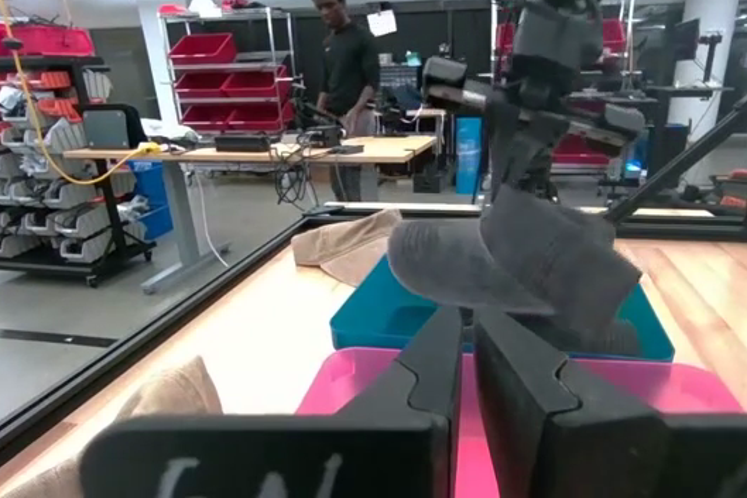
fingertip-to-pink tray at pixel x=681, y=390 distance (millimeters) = 251
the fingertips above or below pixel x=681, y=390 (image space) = above
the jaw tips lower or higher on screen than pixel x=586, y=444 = higher
